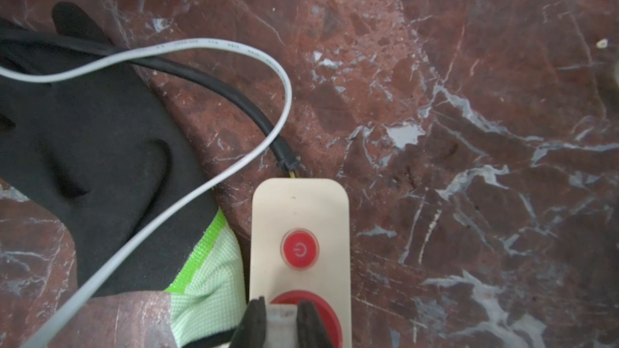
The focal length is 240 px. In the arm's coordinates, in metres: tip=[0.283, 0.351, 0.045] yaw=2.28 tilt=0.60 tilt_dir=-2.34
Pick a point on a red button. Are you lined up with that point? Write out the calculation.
Red button: at (300, 249)
Going straight down, the gripper lands at: (280, 309)
Error right in the picture ≈ 0.008 m
Error up in the picture ≈ 0.021 m
Picture right, in the arm's axes = (cos(yaw), sin(yaw)) = (cos(2.28), sin(2.28)) = (-0.651, 0.759)
Picture up, in the arm's axes = (-sin(yaw), cos(yaw)) = (-0.759, -0.651)
Move = error right × picture right + error up × picture up = 0.008 × (-0.651, 0.759) + 0.021 × (-0.759, -0.651) = (-0.021, -0.008) m
New position = tip + move = (0.283, 0.351) + (-0.021, -0.008) = (0.262, 0.343) m
Distance to move = √((-0.021)² + (-0.008)²) = 0.022 m
Lined up (within 0.02 m)? 0.022 ≥ 0.02, so no
